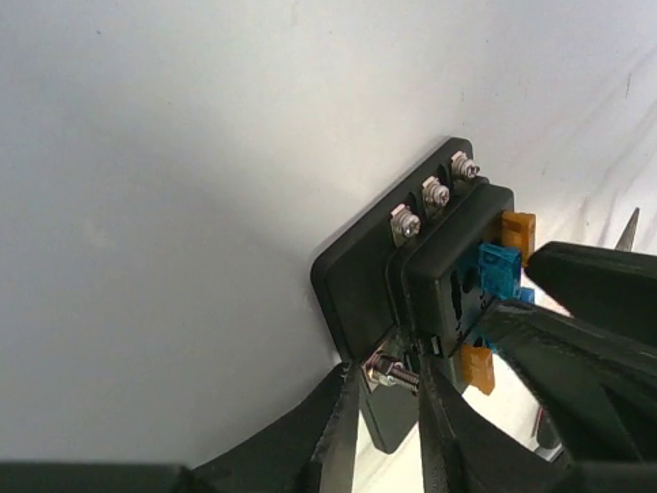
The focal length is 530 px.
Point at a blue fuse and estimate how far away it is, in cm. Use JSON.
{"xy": [498, 260], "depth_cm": 15.1}
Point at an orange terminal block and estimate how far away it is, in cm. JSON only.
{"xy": [476, 358], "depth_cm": 16.4}
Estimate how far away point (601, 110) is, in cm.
26.8
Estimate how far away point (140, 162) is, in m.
0.089
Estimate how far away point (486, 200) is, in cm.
15.6
